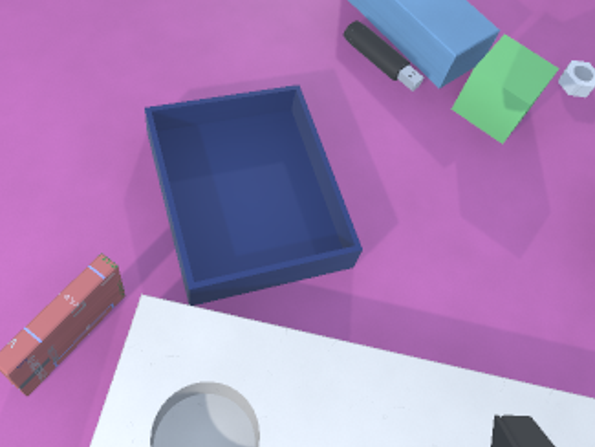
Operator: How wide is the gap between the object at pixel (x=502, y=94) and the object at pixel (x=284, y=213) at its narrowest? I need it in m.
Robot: 0.090 metres
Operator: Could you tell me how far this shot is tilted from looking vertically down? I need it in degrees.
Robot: 29 degrees
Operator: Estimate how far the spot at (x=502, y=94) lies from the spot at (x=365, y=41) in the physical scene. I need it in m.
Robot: 0.084 metres
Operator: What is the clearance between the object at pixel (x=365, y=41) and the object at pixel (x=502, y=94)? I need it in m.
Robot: 0.022 metres
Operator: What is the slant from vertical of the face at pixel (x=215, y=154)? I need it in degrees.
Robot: 90 degrees
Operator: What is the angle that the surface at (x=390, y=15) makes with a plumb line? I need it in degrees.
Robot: 0 degrees
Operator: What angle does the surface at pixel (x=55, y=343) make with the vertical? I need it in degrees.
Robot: 0 degrees
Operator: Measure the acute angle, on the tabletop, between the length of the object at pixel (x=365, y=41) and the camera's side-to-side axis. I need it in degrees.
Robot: 46 degrees
